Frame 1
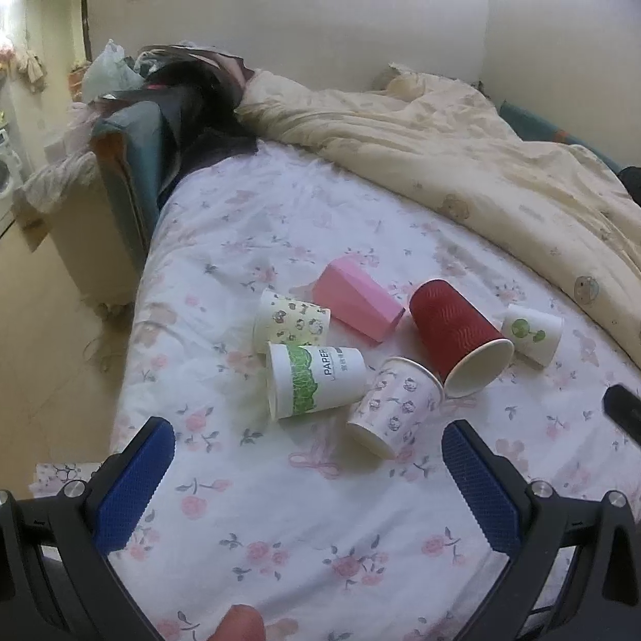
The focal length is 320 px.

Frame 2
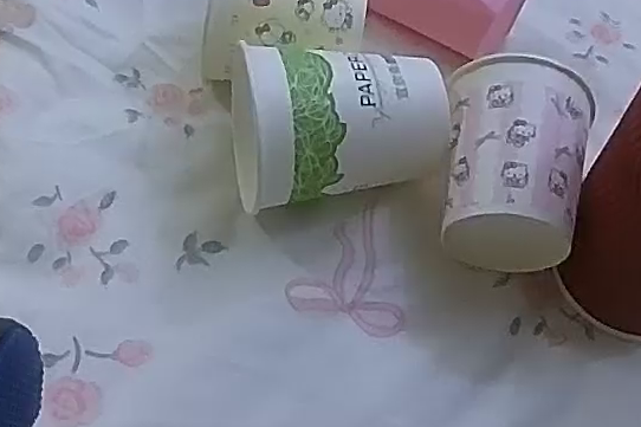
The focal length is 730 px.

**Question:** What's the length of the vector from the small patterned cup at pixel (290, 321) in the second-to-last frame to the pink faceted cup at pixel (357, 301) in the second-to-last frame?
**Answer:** Somewhere around 82 millimetres.

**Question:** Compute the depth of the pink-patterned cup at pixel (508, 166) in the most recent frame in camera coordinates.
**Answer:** 273 millimetres.

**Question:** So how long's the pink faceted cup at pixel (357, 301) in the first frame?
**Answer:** I'd say 102 millimetres.

